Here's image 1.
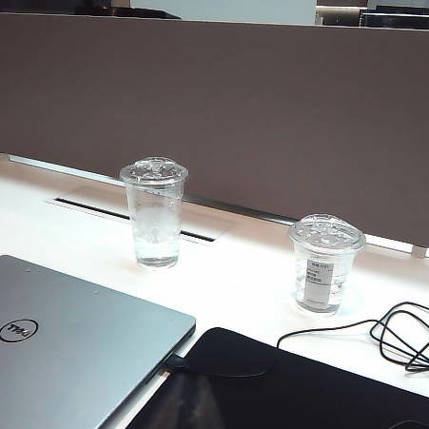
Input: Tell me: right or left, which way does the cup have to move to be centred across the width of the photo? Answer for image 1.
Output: left
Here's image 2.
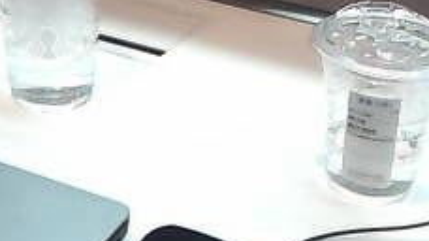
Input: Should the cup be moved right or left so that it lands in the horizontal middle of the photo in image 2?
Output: left
